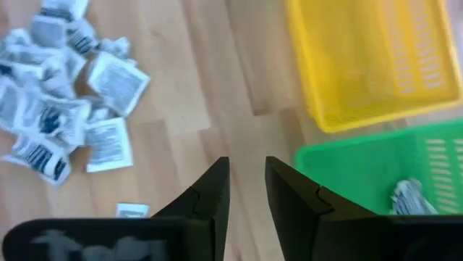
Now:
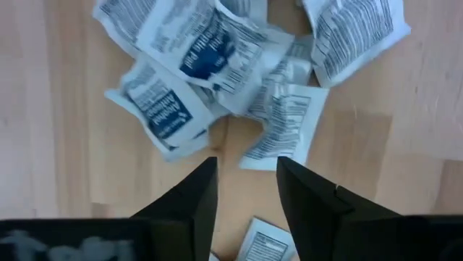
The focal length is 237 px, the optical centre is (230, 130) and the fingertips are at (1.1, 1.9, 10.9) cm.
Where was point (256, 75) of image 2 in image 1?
[79, 122]
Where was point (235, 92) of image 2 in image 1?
[73, 134]
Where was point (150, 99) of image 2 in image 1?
[29, 152]
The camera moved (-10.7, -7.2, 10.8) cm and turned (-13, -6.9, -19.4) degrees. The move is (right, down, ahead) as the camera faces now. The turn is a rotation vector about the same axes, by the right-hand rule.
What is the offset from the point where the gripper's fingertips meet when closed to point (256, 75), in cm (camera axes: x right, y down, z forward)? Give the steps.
In image 1: (79, 122)
Lens distortion: small
With the camera's turn undone = (79, 122) rotated by (13, 6.9, 19.4) degrees = (129, 25)
Disparity in x = 129 - 256 = -127 px
Pixels from centre = 129 - 230 = -101 px
Depth = (focal length * move right - pixels from centre * move ahead) / disparity = (237 * (-10.7) - (-101) * 10.8) / (-127) = (-2535.9 - (-1090.8)) / (-127) = -1445.1 / (-127) = 11.4 cm
Right of the camera = (x - centre x) * depth / focal length = (256 - 230) * 11.4 / 237 = 1.3 cm
Down from the camera = (y - centre y) * depth / focal length = (75 - 130) * 11.4 / 237 = -2.6 cm
From the fingertips = (right, down, depth) - fingertips = (1.3, -2.6, 11.4) - (1.1, 1.9, 10.9) = (0.2, -4.5, 0.5) cm
Between the fingers? no
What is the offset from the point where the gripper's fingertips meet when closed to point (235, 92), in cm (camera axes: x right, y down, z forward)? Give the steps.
In image 1: (73, 134)
Lens distortion: small
With the camera's turn undone = (73, 134) rotated by (13, 6.9, 19.4) degrees = (121, 35)
Disparity in x = 121 - 235 = -114 px
Pixels from centre = 121 - 230 = -109 px
Depth = (focal length * move right - pixels from centre * move ahead) / disparity = (237 * (-10.7) - (-109) * 10.8) / (-114) = (-2535.9 - (-1177.2)) / (-114) = -1358.7 / (-114) = 11.9 cm
Right of the camera = (x - centre x) * depth / focal length = (235 - 230) * 11.9 / 237 = 0.3 cm
Down from the camera = (y - centre y) * depth / focal length = (92 - 130) * 11.9 / 237 = -1.9 cm
From the fingertips = (right, down, depth) - fingertips = (0.3, -1.9, 11.9) - (1.1, 1.9, 10.9) = (-0.8, -3.8, 1.0) cm
Between the fingers? no
